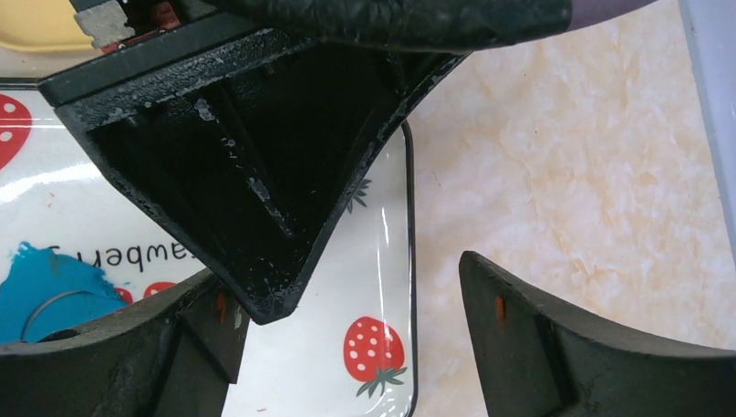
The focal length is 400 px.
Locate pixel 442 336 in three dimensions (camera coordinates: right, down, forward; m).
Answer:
(0.059, 0.101, 0.313)

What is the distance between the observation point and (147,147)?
84mm

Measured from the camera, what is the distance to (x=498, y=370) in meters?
0.108

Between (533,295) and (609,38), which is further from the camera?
(609,38)

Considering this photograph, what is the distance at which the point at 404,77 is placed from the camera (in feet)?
0.272

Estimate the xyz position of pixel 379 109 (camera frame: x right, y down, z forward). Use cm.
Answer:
(0.3, -2.3, 9.1)

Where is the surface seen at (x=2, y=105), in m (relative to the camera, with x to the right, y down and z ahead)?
(-0.205, -0.058, 0.218)

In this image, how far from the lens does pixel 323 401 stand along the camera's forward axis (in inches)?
11.43

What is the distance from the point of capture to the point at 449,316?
31.3cm

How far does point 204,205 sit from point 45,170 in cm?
19.9

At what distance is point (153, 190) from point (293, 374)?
231 mm

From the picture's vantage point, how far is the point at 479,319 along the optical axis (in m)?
0.125

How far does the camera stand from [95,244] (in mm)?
238

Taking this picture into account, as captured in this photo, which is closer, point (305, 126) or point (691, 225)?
point (305, 126)

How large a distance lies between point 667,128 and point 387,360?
322mm

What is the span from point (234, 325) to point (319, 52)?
0.090 meters

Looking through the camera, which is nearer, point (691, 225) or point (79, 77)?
point (79, 77)

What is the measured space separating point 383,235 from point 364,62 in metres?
0.208

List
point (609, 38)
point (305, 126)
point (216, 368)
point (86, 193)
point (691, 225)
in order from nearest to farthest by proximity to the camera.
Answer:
point (305, 126) < point (216, 368) < point (86, 193) < point (609, 38) < point (691, 225)

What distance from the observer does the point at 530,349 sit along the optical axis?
8.8 centimetres

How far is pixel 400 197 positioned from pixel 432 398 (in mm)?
166

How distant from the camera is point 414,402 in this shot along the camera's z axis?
1.016 ft

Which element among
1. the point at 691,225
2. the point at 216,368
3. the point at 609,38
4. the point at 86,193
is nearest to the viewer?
the point at 216,368
